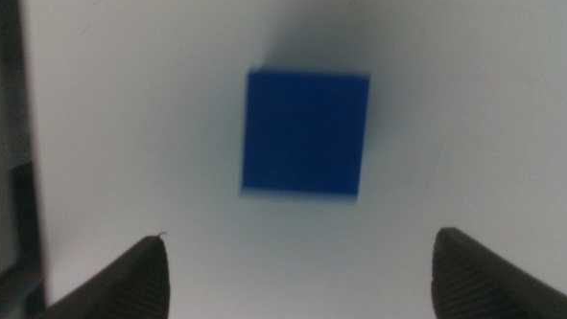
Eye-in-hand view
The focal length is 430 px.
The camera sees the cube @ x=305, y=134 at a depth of 0.171 m.
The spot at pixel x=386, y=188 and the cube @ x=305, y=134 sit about 0.076 m from each other.
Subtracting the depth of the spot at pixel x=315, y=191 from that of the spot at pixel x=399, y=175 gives 0.050 m.
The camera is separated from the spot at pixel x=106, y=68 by 0.219 m.
